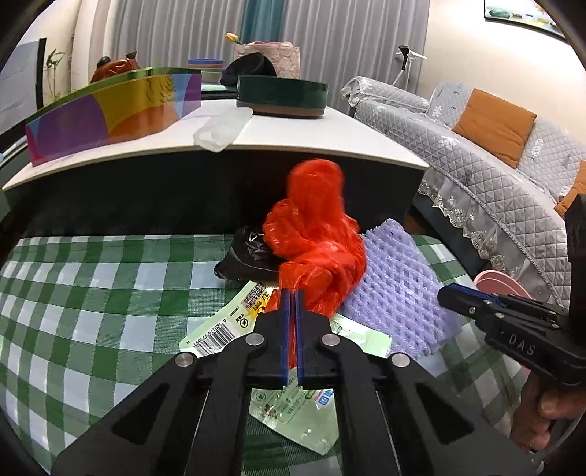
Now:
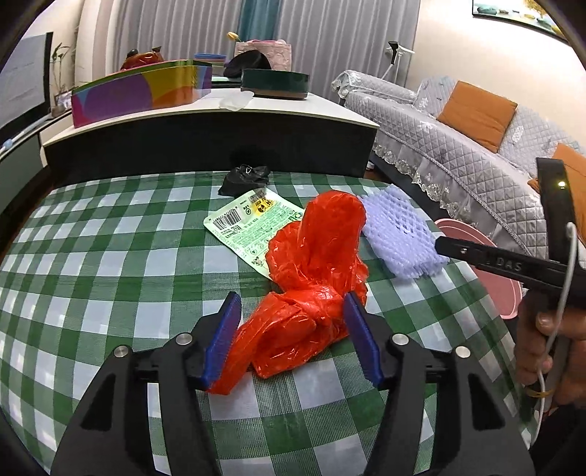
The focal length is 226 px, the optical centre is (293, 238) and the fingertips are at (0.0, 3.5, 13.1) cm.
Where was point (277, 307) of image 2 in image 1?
out of view
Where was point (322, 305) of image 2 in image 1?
out of view
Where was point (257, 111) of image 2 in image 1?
[252, 148]
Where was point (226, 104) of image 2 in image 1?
[202, 138]
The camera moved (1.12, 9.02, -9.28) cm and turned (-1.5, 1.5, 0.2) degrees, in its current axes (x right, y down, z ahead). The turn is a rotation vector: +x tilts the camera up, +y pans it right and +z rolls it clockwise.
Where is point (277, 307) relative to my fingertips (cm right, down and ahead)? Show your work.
Match in image 1: out of view, so can't triangulate
Depth ≈ 11.7 cm
Right of the camera = (x - centre x) × depth / focal length = (277 - 293) × 11.7 / 226 = -0.8 cm
Down from the camera = (y - centre y) × depth / focal length = (307 - 238) × 11.7 / 226 = 3.6 cm
From the fingertips = (right, down, depth) - fingertips = (-0.8, 3.6, 11.7) - (0.0, 3.5, 13.1) = (-0.8, 0.1, -1.4) cm
Between the fingers? yes
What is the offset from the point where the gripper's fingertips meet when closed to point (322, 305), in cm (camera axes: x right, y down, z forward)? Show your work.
Match in image 1: out of view, so can't triangulate
Depth ≈ 12.2 cm
Right of the camera = (x - centre x) × depth / focal length = (322 - 293) × 12.2 / 226 = 1.6 cm
Down from the camera = (y - centre y) × depth / focal length = (305 - 238) × 12.2 / 226 = 3.6 cm
From the fingertips = (right, down, depth) - fingertips = (1.6, 3.6, 12.2) - (0.0, 3.5, 13.1) = (1.6, 0.1, -0.9) cm
Between the fingers? yes
